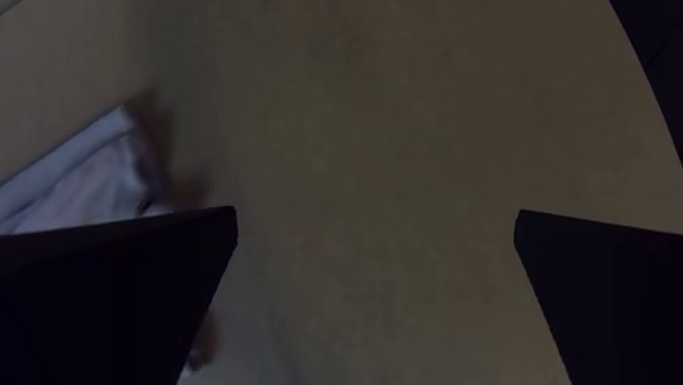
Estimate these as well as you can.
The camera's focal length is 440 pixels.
camera to the spot at pixel 369,303 distance pls
A rough figure will do. roughly 30 cm
Which is farther from the spot the photo was taken from, the spot at pixel 157,299 or the spot at pixel 13,215? the spot at pixel 13,215
The spot at pixel 389,153: less than 10 cm from camera? (yes/no) no
Please tell me the depth of the spot at pixel 408,251 as seen from the camera. A rough figure will do. roughly 29 cm
Say the depth of the spot at pixel 521,340. A rough figure will do. roughly 28 cm
Work out how far the spot at pixel 32,99 is from the camera's viewpoint. A rough figure will do. roughly 36 cm
